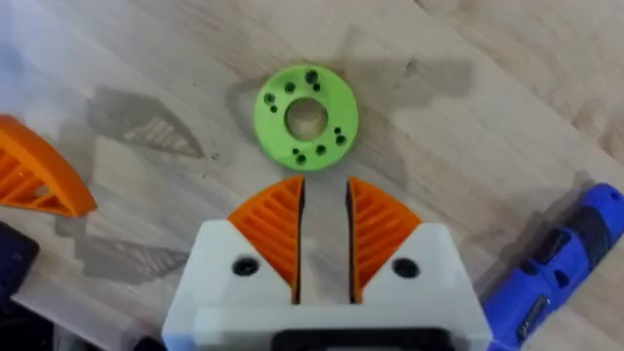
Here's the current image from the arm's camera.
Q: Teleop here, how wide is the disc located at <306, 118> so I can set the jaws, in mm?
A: 88 mm
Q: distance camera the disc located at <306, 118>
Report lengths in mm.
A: 317 mm
